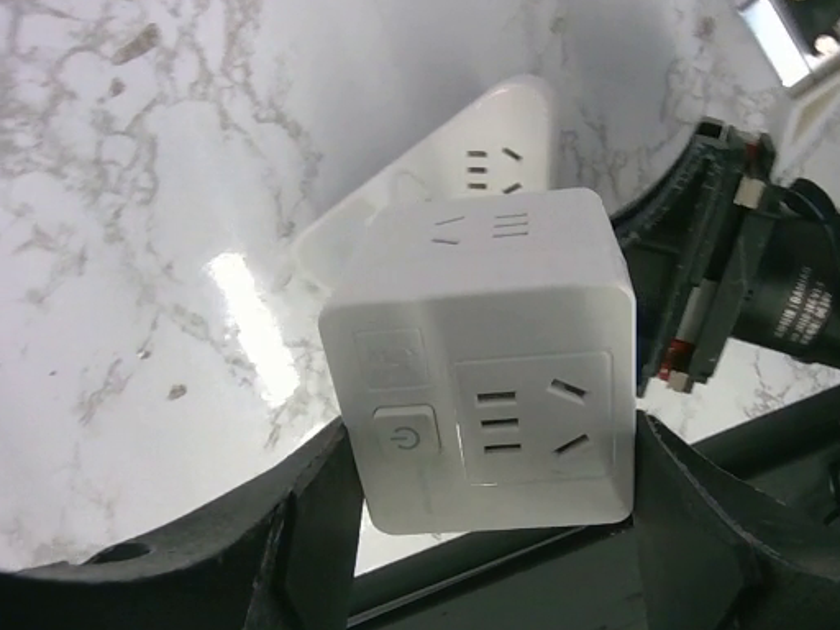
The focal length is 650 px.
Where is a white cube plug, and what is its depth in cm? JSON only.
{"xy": [481, 366], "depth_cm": 12.3}
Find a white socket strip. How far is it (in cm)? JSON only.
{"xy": [491, 146], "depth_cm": 24.8}
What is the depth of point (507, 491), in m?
0.136
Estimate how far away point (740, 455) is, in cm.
41.2
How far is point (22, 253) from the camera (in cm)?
30.8
